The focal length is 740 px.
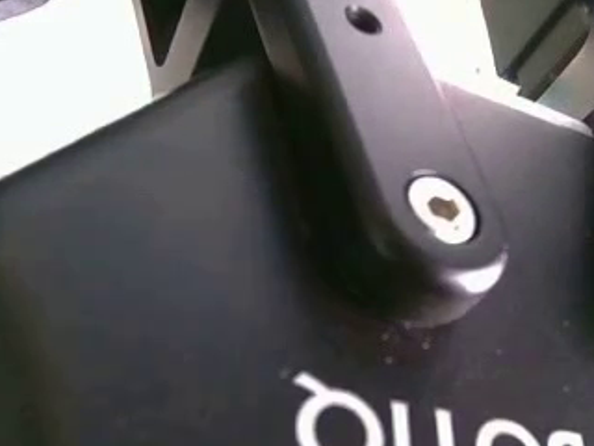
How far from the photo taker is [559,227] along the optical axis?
0.092 m

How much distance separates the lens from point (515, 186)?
0.093 m

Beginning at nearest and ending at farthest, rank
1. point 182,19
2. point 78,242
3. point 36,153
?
1. point 78,242
2. point 182,19
3. point 36,153

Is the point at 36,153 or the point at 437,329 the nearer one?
the point at 437,329

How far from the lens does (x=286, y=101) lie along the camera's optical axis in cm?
8.5

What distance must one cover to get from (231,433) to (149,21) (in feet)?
0.288

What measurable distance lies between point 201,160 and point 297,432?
0.030 metres

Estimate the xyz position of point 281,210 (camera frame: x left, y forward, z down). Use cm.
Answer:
(0.1, 7.8, -0.1)

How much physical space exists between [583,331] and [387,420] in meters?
0.030

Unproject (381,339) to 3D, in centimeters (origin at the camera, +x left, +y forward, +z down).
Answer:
(-0.8, 7.2, 1.1)

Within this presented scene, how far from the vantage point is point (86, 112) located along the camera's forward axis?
19.01 inches

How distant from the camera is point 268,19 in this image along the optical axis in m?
0.092

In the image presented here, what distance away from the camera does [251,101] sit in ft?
0.282

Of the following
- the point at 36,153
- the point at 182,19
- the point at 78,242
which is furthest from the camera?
the point at 36,153

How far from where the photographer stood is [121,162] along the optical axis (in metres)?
0.075

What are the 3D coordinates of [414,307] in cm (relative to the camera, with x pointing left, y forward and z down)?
(-1.1, 7.1, 0.8)

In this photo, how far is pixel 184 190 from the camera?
75mm

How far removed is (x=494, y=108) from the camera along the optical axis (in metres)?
0.102

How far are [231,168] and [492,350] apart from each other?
0.033 metres

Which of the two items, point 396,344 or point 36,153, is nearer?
point 396,344

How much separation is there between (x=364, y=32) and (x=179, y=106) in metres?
0.026

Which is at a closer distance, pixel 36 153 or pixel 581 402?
pixel 581 402

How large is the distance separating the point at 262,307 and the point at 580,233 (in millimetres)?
47
